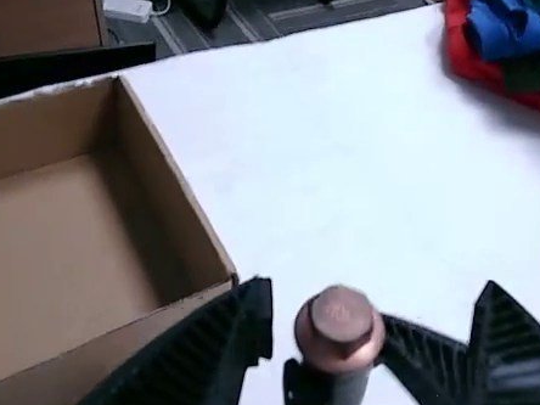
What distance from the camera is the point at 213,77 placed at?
43.2 centimetres

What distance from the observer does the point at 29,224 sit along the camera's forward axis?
33.1 centimetres

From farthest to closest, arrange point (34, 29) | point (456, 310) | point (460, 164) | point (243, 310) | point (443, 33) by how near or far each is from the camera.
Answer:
point (34, 29)
point (443, 33)
point (460, 164)
point (456, 310)
point (243, 310)

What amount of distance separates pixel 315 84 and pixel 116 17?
148.3 cm

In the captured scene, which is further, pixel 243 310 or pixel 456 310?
pixel 456 310

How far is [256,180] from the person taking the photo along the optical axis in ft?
1.189

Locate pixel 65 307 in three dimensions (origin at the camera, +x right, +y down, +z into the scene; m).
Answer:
(-0.107, 0.055, 0.295)

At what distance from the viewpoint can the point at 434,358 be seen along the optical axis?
0.479ft

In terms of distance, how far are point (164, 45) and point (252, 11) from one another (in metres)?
0.344

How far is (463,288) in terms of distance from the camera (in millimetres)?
316

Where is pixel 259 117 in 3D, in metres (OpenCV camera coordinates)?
(-0.008, -0.063, 0.404)

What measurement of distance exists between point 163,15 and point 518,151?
1.574 m

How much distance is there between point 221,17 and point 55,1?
705 mm

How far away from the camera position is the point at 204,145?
0.381 meters

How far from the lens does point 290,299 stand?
30.4 cm

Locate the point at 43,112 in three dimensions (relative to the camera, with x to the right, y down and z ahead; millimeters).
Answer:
(-133, -53, 332)

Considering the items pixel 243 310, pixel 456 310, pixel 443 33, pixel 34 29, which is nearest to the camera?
pixel 243 310

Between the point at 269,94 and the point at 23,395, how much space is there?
0.887 feet

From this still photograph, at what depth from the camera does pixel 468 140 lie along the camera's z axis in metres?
0.404

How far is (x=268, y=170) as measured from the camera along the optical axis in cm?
36.9

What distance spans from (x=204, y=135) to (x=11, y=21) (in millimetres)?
912

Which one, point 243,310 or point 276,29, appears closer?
point 243,310
